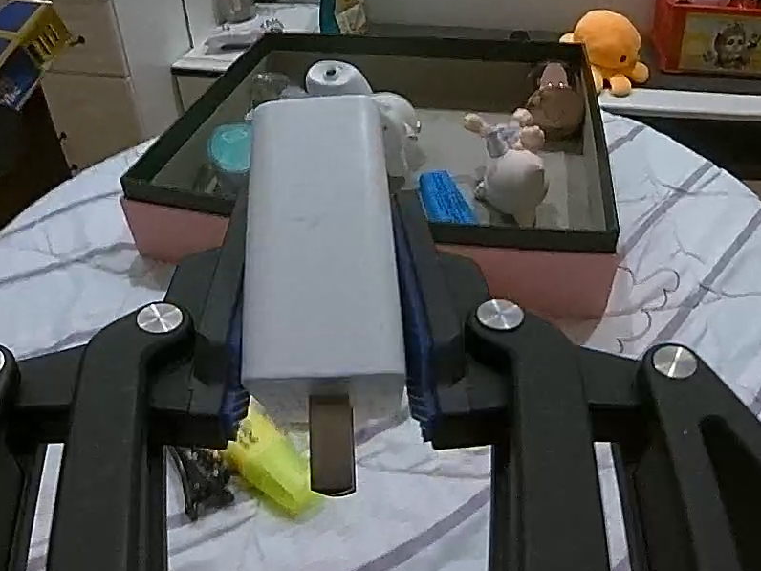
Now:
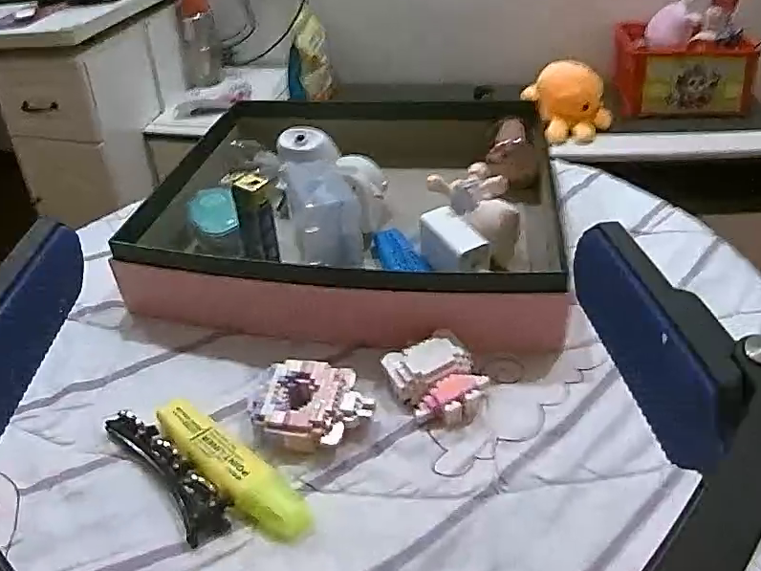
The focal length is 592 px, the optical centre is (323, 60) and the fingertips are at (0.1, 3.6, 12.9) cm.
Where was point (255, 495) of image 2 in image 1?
[262, 465]
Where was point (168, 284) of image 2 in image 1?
[183, 225]
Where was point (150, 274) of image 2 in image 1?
[164, 215]
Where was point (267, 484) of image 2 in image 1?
[275, 453]
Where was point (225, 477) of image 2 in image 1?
[230, 444]
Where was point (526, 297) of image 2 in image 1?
[569, 257]
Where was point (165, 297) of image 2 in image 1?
[179, 240]
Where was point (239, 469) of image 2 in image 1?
[247, 435]
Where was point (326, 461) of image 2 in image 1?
[342, 429]
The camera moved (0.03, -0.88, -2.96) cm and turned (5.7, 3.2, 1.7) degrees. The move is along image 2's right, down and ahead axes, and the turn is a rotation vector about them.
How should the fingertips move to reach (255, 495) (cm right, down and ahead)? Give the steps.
Match in image 1: (262, 465)
Lens distortion: too large to triangulate
Depth ≈ 21.1 cm
Right of the camera ≈ -3.0 cm
Down from the camera ≈ 19.5 cm
Offset = (right, down, depth) − fingertips = (-3.0, 19.5, 21.1) − (0.1, 3.6, 12.9) = (-3.1, 15.9, 8.2) cm
Is that point where the fingertips would close? no
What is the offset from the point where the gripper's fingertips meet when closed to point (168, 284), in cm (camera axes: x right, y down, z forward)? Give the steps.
Match in image 1: (183, 225)
Lens distortion: too large to triangulate
Depth ≈ 34.0 cm
Right of the camera ≈ -9.6 cm
Down from the camera ≈ 13.9 cm
Offset = (right, down, depth) − fingertips = (-9.6, 13.9, 34.0) − (0.1, 3.6, 12.9) = (-9.7, 10.3, 21.1) cm
Is that point where the fingertips would close? no
